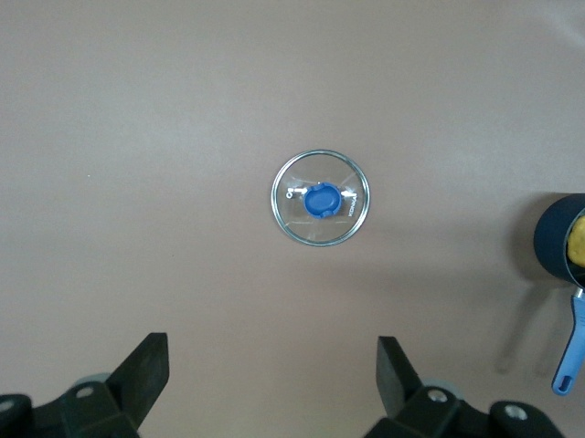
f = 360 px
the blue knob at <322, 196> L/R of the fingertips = Right.
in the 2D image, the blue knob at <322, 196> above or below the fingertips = Above.
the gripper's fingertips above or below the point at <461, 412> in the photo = Above.
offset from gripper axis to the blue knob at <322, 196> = Right 5.3 cm; up 6.8 cm.
